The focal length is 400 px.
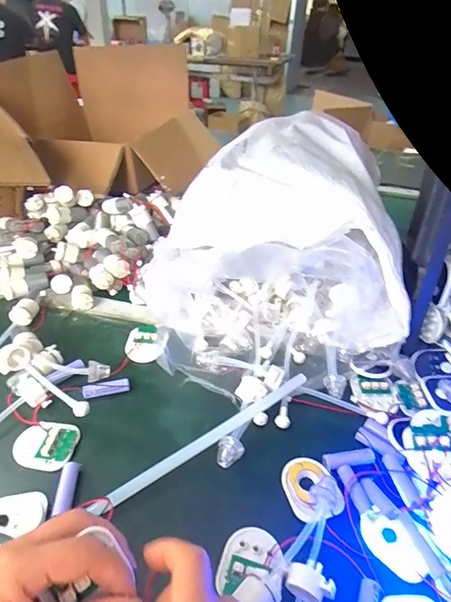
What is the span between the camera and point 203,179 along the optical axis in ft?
1.962

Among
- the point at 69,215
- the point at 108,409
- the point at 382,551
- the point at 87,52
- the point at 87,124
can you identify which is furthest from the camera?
the point at 87,124

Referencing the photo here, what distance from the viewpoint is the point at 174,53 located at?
100.6cm

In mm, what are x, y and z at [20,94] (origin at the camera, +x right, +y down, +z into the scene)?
(-488, -491, 939)

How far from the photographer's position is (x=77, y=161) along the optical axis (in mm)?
832

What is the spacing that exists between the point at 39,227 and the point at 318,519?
584mm

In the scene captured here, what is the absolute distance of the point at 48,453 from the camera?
0.386 meters

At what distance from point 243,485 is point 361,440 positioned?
0.433 feet

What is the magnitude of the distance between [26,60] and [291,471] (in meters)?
1.062

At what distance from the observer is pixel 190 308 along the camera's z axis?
0.479 m

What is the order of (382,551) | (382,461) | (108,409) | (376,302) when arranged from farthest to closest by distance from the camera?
(376,302), (108,409), (382,461), (382,551)

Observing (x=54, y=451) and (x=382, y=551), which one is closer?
(x=382, y=551)

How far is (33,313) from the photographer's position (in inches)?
21.40

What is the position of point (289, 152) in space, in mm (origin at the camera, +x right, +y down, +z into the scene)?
(96, -221, 588)

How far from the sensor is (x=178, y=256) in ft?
1.623

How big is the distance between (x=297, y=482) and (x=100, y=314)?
13.57 inches

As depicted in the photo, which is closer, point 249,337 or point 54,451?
point 54,451

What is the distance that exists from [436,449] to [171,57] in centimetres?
105.2

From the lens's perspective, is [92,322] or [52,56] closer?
[92,322]

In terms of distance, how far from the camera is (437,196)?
44.9cm

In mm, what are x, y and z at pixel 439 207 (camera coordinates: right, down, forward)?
(241, -105, 445)

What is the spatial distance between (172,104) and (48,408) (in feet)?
3.051

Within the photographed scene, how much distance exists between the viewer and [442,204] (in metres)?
0.440
